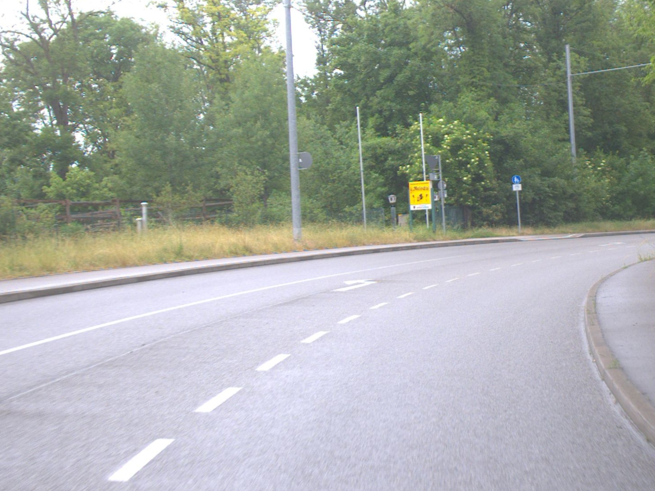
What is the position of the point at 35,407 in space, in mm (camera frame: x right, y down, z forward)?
(-2177, 1200, 11566)

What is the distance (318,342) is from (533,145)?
62.8 meters

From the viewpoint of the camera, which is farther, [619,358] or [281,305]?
[281,305]

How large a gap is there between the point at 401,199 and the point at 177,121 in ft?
77.3

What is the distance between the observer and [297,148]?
63310 millimetres

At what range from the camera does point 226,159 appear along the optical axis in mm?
57943

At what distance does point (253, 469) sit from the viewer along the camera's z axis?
9002mm

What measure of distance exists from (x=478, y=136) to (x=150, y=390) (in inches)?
2525

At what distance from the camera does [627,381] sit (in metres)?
12.8

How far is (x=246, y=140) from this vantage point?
58706mm

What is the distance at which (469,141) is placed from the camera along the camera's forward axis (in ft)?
249

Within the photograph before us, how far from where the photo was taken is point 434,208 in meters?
76.7

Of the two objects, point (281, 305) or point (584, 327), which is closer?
point (584, 327)

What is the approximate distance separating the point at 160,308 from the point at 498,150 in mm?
54642

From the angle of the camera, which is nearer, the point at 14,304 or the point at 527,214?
the point at 14,304

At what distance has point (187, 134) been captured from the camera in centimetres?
5579

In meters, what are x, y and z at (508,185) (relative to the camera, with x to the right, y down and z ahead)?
(9.01, -2.97, 76.73)

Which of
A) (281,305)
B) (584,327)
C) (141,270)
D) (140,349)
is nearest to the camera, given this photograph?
(140,349)

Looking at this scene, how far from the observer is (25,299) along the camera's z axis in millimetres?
24143

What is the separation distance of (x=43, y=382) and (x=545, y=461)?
5.27 meters

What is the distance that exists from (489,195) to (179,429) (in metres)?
66.7

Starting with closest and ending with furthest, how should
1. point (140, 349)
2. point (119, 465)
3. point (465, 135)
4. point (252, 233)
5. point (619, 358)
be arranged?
point (119, 465) → point (619, 358) → point (140, 349) → point (252, 233) → point (465, 135)

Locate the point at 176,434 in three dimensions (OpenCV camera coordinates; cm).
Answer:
(-101, 125, 1036)
